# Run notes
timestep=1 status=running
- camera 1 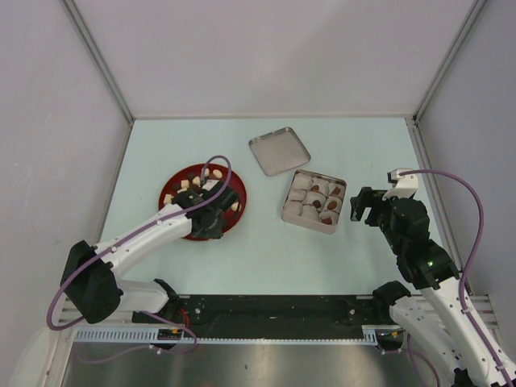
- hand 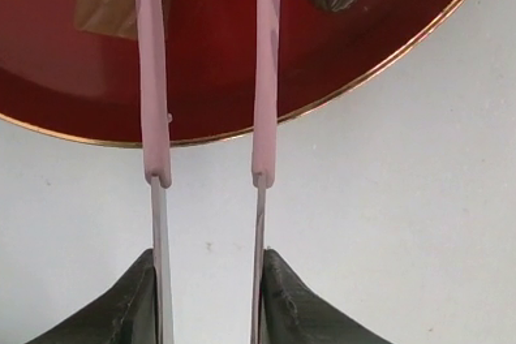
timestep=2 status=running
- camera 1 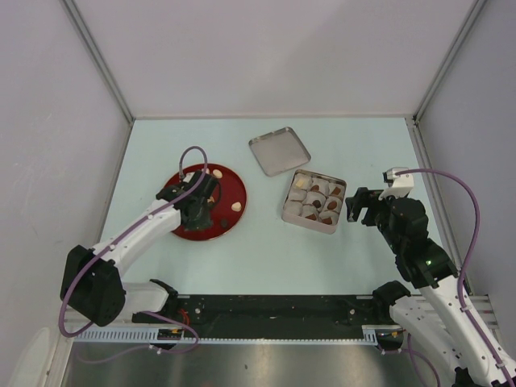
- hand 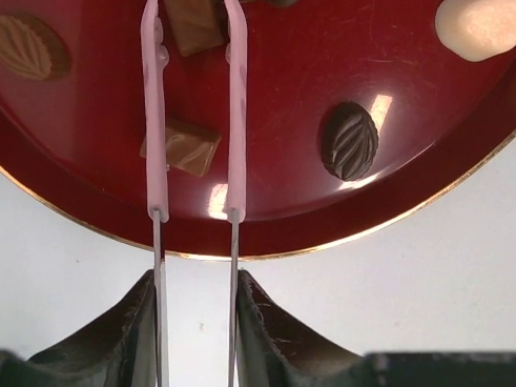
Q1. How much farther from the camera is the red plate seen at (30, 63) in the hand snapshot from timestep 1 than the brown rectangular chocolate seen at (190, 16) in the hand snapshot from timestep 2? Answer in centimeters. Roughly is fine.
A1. 6cm

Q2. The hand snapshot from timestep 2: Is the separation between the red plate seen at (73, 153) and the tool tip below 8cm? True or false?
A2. false

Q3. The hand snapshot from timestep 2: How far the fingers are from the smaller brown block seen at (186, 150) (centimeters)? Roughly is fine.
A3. 7cm

